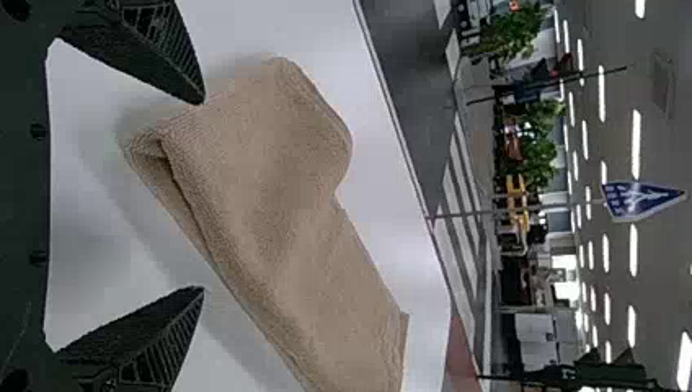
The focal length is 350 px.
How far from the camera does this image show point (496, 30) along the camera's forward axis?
812.0cm

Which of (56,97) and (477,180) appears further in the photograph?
(477,180)

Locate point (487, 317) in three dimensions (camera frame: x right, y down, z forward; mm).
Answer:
(2480, 2169, 6191)

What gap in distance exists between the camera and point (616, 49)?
242.58 inches

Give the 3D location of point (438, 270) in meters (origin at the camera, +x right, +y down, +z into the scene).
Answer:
(0.196, 0.162, 0.754)

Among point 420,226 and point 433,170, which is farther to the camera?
point 433,170

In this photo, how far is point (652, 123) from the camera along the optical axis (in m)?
4.986

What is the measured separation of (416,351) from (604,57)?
28.611ft

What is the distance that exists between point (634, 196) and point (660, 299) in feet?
11.898

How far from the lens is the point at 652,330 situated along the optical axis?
5464mm

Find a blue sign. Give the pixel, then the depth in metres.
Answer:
(640, 200), 2.720 metres

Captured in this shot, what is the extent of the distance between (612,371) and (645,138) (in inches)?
134.83

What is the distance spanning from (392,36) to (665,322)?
5.509 meters

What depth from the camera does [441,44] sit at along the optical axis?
595.2 centimetres

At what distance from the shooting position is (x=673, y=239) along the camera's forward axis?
4572 mm

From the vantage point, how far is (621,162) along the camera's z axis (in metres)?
6.810

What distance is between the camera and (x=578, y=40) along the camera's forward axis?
29.866ft

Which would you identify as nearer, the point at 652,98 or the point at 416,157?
the point at 416,157
